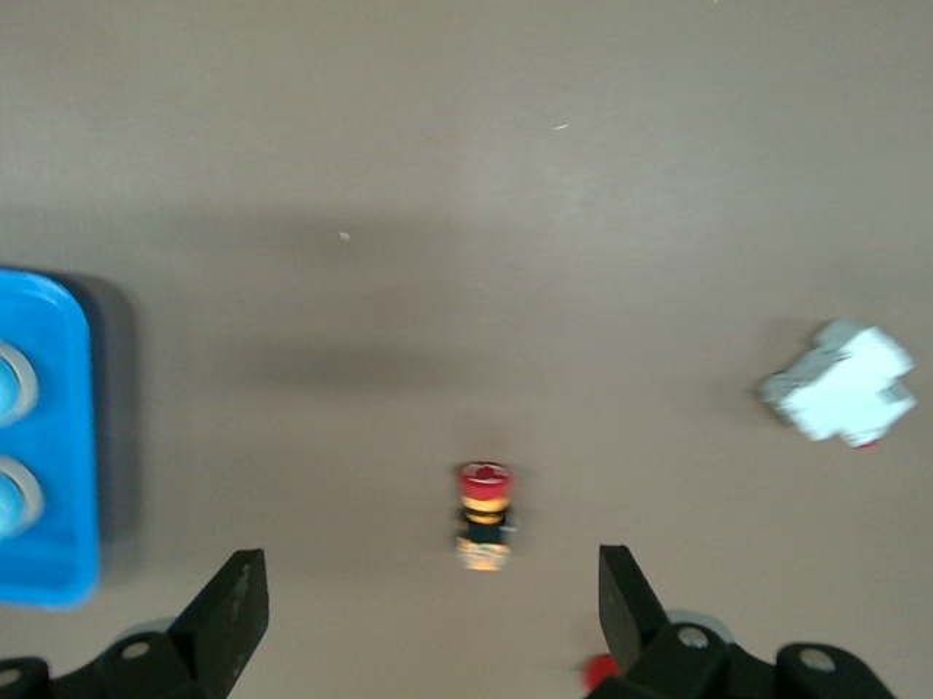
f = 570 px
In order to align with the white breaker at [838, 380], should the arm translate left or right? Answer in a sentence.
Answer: To grasp the white breaker at [838, 380], the jaws have to slide right.
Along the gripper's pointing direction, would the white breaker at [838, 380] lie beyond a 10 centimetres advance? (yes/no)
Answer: Yes.
